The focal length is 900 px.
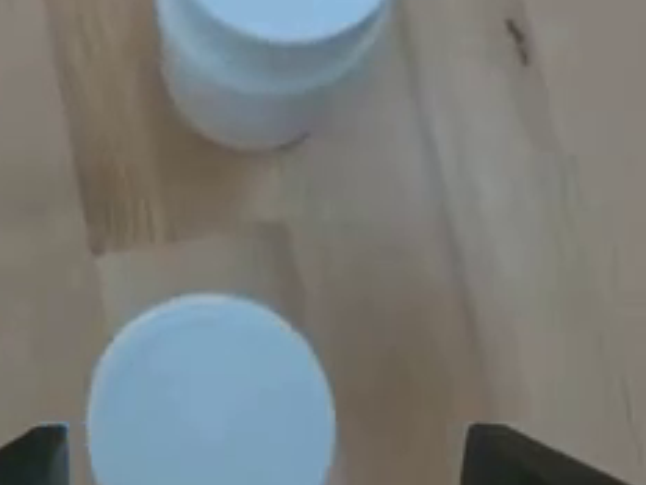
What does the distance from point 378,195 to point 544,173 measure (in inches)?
1.46

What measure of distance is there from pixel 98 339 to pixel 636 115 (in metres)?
0.128

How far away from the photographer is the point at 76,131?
0.641 ft

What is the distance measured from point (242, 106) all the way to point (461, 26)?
0.225ft

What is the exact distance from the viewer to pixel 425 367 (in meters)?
0.202

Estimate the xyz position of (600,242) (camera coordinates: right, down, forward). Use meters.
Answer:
(0.060, 0.000, 0.210)

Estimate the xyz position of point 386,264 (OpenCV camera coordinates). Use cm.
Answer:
(1.3, 0.5, 20.3)

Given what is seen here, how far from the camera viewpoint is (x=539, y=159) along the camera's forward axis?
0.689ft

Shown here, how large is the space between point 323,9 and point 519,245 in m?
0.092

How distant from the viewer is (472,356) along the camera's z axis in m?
0.204

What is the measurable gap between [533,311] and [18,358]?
113 mm

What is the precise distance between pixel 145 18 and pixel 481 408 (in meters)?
0.113

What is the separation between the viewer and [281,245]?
20.0cm

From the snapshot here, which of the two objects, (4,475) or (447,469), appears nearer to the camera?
(4,475)

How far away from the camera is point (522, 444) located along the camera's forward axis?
0.336 feet

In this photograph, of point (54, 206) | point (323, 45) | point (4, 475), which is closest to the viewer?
point (4, 475)

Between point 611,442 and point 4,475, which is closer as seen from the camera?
point 4,475

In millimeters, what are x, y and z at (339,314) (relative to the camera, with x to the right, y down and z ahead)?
(3, 16, 200)

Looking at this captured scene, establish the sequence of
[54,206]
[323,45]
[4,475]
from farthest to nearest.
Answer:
1. [54,206]
2. [323,45]
3. [4,475]

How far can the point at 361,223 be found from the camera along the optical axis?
7.98 inches

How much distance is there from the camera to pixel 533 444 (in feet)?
0.339

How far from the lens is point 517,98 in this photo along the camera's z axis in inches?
8.30

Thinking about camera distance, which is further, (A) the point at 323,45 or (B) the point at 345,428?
(B) the point at 345,428
